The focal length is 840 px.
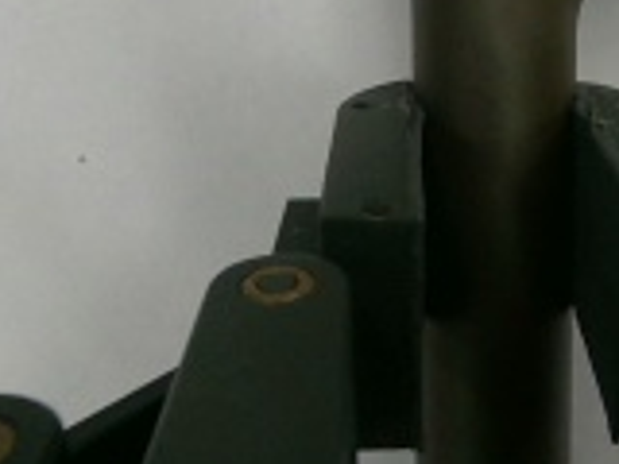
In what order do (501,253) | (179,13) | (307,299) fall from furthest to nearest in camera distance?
(179,13), (501,253), (307,299)

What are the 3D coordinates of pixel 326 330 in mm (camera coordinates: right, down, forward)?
(2, 8, 68)

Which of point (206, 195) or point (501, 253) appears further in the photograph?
point (206, 195)

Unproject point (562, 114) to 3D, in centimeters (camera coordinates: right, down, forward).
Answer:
(2.9, -1.3, 9.2)

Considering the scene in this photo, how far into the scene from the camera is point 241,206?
13.0 cm

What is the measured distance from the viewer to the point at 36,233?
0.135m

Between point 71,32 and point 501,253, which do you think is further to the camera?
point 71,32

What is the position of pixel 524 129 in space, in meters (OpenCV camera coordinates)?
(0.024, -0.011, 0.090)

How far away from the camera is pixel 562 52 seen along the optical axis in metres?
0.090

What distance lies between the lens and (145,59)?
13.1 cm

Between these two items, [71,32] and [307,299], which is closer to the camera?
[307,299]

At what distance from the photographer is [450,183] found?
0.093 m

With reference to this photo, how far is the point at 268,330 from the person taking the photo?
0.225 feet

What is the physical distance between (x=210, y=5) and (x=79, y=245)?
0.136 feet

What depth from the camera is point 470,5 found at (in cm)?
8.9

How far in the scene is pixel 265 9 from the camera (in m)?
0.127

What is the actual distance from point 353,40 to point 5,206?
0.193 feet

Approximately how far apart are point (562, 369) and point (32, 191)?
0.275 feet

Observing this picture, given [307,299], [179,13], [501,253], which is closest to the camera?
[307,299]

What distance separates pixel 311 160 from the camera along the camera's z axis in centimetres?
12.8

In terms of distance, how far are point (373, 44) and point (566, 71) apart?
4.0 centimetres
